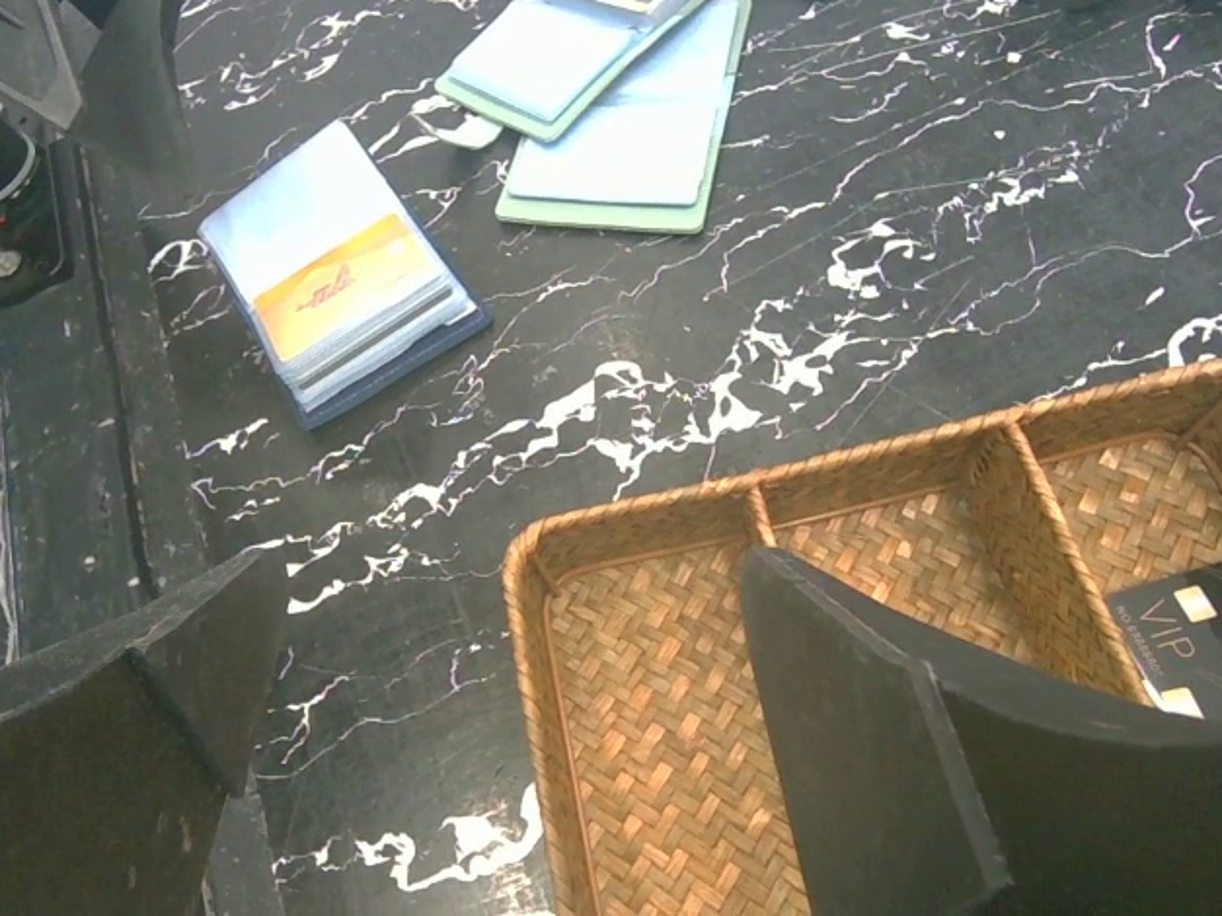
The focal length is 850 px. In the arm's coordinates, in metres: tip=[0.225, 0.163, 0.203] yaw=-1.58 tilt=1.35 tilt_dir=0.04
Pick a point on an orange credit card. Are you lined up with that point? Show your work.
Orange credit card: pixel (359, 273)
Spot straight below the gripper: (606, 730)
Offset right in the image: about -0.107 m
Offset up in the image: about 0.217 m
Image right, in the arm's axes = (cos(yaw), sin(yaw)) = (cos(-1.58), sin(-1.58)) = (-0.009, -1.000)
Image up, in the arm's axes = (-sin(yaw), cos(yaw)) = (1.000, -0.009)
Move = offset right * image right + offset up * image up = -0.107 * (-0.009, -1.000) + 0.217 * (1.000, -0.009) = (0.218, 0.105) m
Goal = tip + move = (0.225, 0.163) + (0.218, 0.105) = (0.443, 0.268) m
Length of the move = sqrt(0.218^2 + 0.105^2) = 0.242 m
Lined up (within 0.02 m)? 0.242 >= 0.02, so no
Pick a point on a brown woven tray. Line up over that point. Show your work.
Brown woven tray: pixel (1000, 515)
Spot straight below the gripper: (606, 730)
Offset right in the image: about 0.143 m
Offset up in the image: about 0.059 m
Image right, in the arm's axes = (cos(yaw), sin(yaw)) = (cos(-1.58), sin(-1.58)) = (-0.009, -1.000)
Image up, in the arm's axes = (-sin(yaw), cos(yaw)) = (1.000, -0.009)
Move = offset right * image right + offset up * image up = 0.143 * (-0.009, -1.000) + 0.059 * (1.000, -0.009) = (0.058, -0.144) m
Goal = tip + move = (0.225, 0.163) + (0.058, -0.144) = (0.283, 0.019) m
Length of the move = sqrt(0.058^2 + (-0.144)^2) = 0.155 m
Lined up to begin with (within 0.02 m)? 0.155 >= 0.02, so no
